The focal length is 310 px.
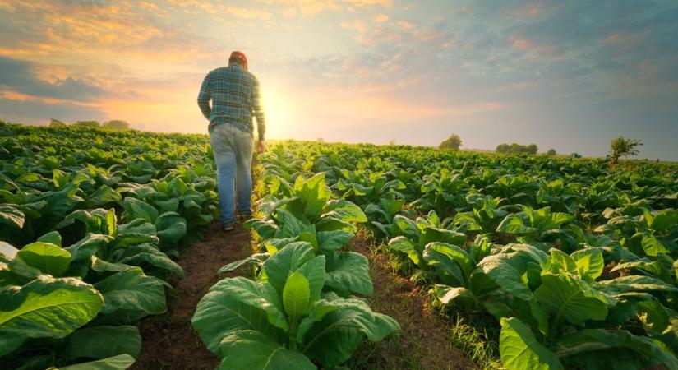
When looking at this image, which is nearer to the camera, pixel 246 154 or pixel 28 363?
pixel 28 363

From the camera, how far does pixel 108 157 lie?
7453 millimetres

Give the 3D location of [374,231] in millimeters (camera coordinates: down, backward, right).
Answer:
(703, -4680, 535)

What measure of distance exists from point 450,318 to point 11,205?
400 cm

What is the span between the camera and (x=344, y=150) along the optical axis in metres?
16.6

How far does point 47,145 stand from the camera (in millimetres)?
10242

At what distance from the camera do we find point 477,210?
4320 millimetres

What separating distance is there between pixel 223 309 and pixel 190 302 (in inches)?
51.5

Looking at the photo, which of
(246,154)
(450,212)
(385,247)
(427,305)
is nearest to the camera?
(427,305)

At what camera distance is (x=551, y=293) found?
6.79ft

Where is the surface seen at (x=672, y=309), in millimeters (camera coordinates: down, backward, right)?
(1030, -2559, 2760)

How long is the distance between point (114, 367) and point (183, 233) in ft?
6.05

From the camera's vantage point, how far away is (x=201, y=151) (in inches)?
486

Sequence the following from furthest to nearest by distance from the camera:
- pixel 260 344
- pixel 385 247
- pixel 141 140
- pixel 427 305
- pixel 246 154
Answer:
pixel 141 140
pixel 246 154
pixel 385 247
pixel 427 305
pixel 260 344

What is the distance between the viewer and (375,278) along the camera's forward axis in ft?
10.9

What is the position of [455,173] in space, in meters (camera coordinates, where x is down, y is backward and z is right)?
(-0.35, -8.99, 3.39)

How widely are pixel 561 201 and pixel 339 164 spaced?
579 cm

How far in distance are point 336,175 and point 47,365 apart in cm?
711

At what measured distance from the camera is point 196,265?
3.45 metres

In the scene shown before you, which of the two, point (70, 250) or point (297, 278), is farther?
point (70, 250)

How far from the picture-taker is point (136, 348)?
1.83 metres

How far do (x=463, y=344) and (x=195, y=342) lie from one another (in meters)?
2.03

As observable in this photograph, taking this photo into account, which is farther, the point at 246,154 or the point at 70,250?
the point at 246,154
